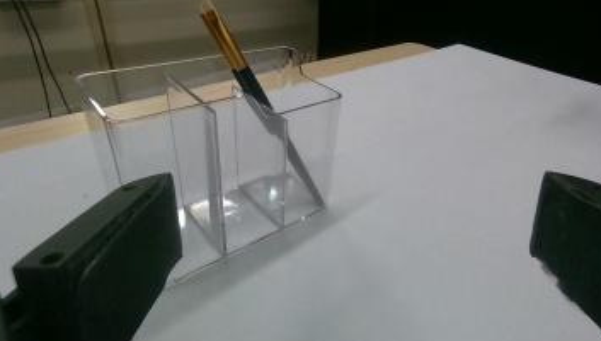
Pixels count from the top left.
The camera is separated from the paintbrush at 251,86 by 21.8 cm.
The range offset of pixel 452,17 beyond pixel 29,132 is 99.5 cm.
From where the picture was taken, the organiser at 213,154 is about 17.9 cm away.
Pixel 263,188 has a depth from the camera of 21.4 cm.
The camera is separated from pixel 285,300 by 20.1 cm.
In this photo, of pixel 351,101 and pixel 324,67, the one closer to the camera is pixel 351,101.
